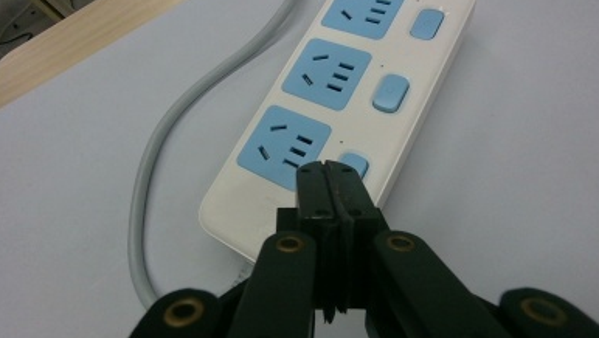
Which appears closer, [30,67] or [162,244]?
[162,244]

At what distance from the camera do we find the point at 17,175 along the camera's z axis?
22.2cm

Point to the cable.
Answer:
(160, 134)

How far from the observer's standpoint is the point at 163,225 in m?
0.185

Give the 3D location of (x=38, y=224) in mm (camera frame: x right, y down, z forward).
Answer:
(-162, 34, 204)

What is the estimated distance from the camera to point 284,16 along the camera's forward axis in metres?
0.210

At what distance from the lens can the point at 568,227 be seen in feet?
0.468

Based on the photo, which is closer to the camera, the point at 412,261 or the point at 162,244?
the point at 412,261

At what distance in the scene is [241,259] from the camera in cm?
16.9

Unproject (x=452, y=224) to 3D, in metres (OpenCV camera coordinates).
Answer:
(0.069, 0.025, 0.153)

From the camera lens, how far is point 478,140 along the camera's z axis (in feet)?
0.538

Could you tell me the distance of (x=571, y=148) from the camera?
153 mm

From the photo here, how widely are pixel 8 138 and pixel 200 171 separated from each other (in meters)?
0.162

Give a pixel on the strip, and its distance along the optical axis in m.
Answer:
[401,103], 0.147 m

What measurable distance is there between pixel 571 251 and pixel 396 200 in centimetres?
7.2

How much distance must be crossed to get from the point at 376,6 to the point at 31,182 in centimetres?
23.9

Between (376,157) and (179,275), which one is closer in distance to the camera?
(376,157)

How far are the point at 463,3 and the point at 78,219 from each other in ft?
0.790

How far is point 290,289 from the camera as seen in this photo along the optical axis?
0.060m
